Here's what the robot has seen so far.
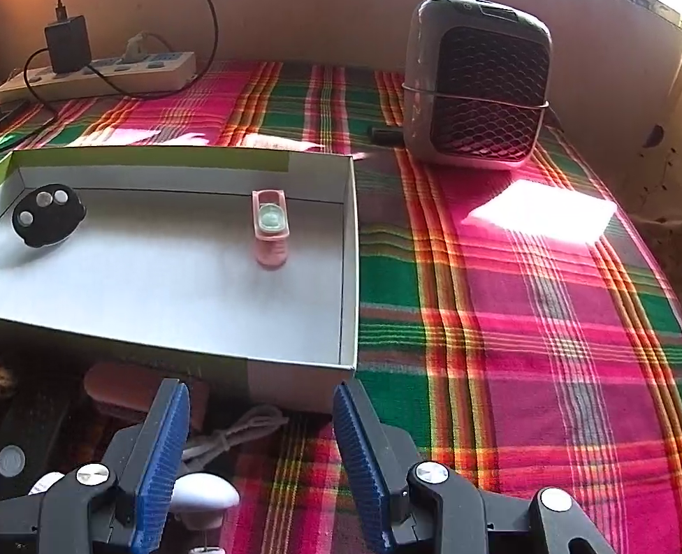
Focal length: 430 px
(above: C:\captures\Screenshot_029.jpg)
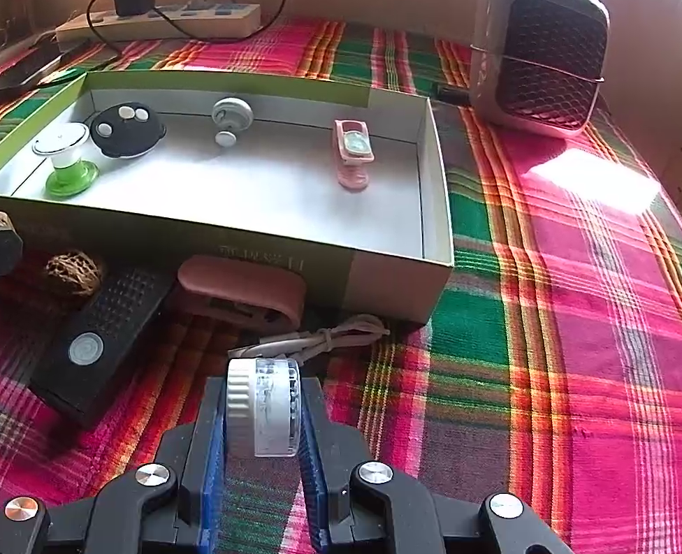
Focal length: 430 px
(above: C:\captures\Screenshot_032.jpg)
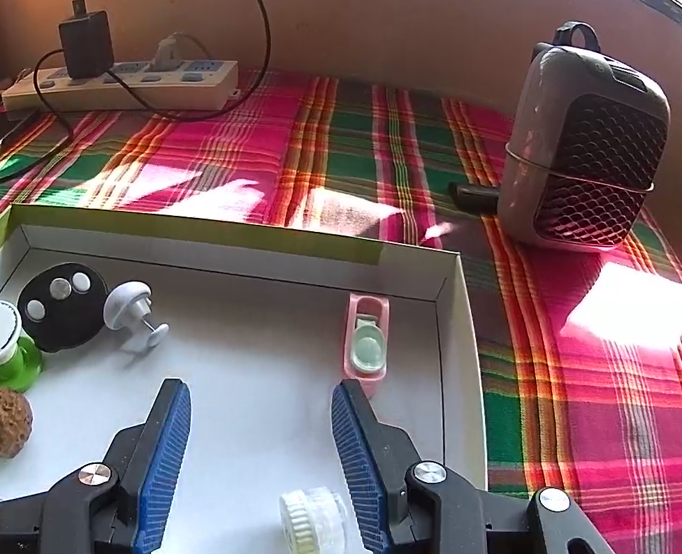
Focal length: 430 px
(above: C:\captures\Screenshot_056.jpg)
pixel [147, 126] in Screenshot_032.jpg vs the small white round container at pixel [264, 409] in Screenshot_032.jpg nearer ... the small white round container at pixel [264, 409] in Screenshot_032.jpg
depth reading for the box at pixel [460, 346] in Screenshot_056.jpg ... 0.178 m
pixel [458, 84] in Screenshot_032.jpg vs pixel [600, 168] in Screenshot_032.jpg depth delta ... 0.069 m
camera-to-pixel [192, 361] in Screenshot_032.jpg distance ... 0.153 m
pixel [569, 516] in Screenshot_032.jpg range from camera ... 0.129 m
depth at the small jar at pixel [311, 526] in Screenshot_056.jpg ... 0.116 m
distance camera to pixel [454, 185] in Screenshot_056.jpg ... 0.302 m
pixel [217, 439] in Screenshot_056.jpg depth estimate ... 0.157 m
